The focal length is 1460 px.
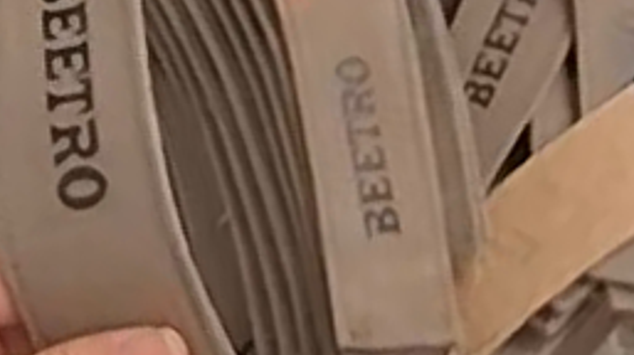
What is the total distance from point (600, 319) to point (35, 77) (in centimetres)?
23.5

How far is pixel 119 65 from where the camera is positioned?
339 mm

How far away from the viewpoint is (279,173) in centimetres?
47.3

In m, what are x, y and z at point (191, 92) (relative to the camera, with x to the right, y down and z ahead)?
(-0.043, -0.029, 0.499)

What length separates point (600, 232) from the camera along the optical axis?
0.47 meters

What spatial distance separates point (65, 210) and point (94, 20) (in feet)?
0.15

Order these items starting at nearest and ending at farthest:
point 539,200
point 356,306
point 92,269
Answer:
point 92,269 → point 356,306 → point 539,200

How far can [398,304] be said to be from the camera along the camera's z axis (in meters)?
0.44

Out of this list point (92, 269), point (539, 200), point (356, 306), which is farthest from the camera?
point (539, 200)

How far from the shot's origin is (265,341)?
0.46 meters

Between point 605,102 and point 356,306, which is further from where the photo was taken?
point 605,102

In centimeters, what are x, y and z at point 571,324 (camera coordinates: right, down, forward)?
(8.1, 4.7, 47.6)

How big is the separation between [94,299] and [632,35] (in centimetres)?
25.3

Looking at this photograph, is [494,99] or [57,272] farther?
[494,99]

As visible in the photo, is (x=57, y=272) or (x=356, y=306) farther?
(x=356, y=306)

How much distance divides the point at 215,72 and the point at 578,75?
0.12 m

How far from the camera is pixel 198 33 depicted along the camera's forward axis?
49.8cm

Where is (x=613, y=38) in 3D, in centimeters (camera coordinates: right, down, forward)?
(10.1, -4.8, 51.3)

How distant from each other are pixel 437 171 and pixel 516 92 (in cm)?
5.3

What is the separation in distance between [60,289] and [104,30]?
6.2cm

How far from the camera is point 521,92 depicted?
50.5 cm

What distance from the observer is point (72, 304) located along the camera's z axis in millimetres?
335

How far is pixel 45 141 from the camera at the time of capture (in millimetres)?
335
